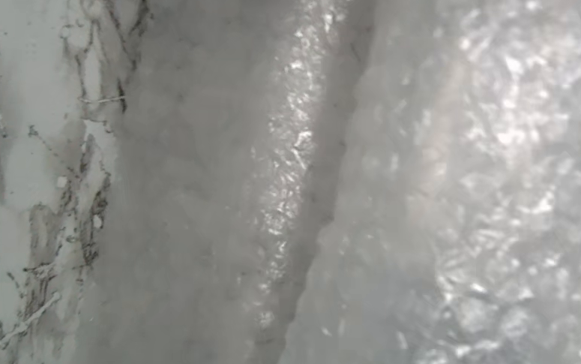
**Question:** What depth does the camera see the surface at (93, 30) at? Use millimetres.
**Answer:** 201 millimetres

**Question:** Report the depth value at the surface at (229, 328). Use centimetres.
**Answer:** 18.6 centimetres

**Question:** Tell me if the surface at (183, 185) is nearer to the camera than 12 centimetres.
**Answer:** No

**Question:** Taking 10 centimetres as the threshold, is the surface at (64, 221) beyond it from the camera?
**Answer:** Yes

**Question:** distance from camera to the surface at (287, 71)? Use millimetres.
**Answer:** 176 millimetres

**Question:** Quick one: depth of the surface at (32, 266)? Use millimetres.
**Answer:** 214 millimetres

